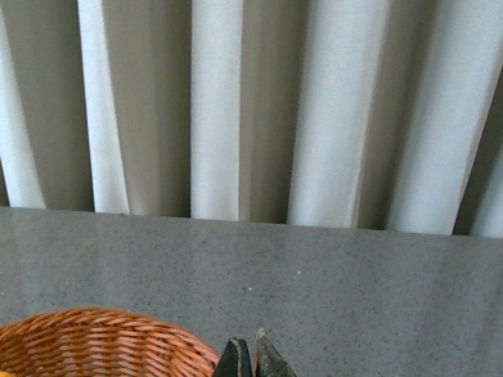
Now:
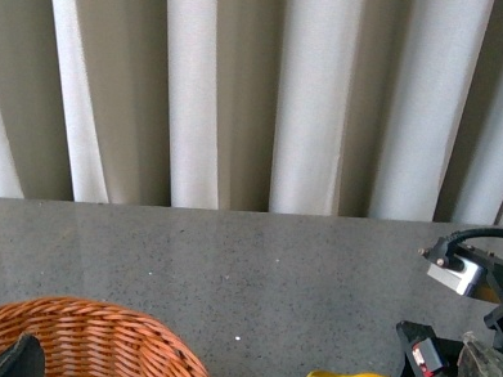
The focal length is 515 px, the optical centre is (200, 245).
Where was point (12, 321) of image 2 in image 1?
[44, 331]
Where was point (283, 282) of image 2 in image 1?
[306, 294]
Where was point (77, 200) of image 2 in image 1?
[99, 210]
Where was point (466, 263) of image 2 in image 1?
moved
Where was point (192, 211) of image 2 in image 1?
[212, 223]
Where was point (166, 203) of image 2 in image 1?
[187, 215]
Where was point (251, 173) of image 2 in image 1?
[271, 185]
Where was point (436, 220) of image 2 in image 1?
[456, 233]
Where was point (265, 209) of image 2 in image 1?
[285, 221]
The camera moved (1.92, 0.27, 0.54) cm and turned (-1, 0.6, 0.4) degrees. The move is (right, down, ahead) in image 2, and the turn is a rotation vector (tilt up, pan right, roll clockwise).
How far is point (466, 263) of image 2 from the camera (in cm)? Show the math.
Match in image 1: it moved, so can't triangulate
Depth ≈ 29.9 cm
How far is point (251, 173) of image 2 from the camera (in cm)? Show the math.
Match in image 1: (271, 185)
Lens distortion: small
Without the rotation = (271, 185) rotated by (1, -0.6, -0.4) degrees = (265, 175)
Disparity in x = 265 − 251 = 14 px
Pixels from centre = 265 − 200 = 65 px
Depth = (focal length × move right − pixels from centre × move ahead) / disparity = (515 × 1.92 − 65 × 0.54) / 14 = (988.8 − 35.1) / 14 = 953.7 / 14 = 68.1 cm
